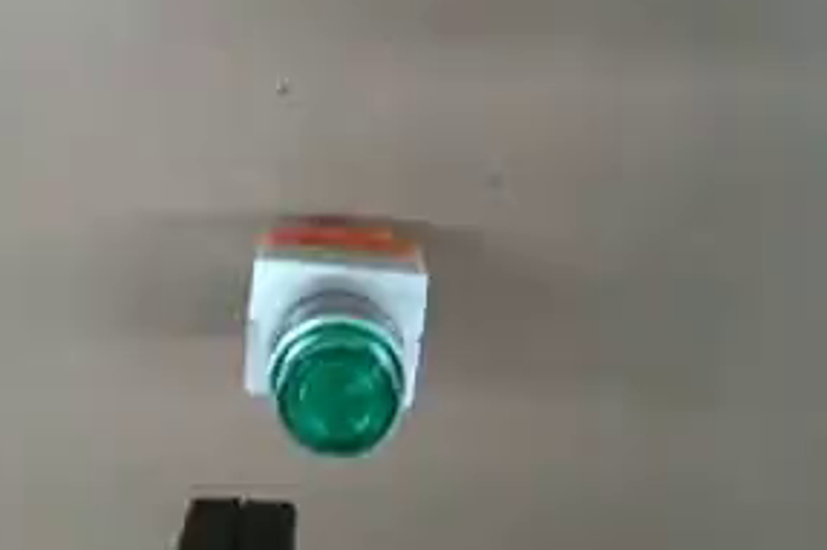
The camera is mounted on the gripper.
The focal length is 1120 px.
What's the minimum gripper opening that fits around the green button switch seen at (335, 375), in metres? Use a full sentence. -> The span of the green button switch seen at (335, 375) from edge to edge is 0.024 m.
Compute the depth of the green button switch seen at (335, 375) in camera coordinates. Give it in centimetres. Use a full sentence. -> The z-distance from the camera to the green button switch seen at (335, 375) is 20.8 cm.
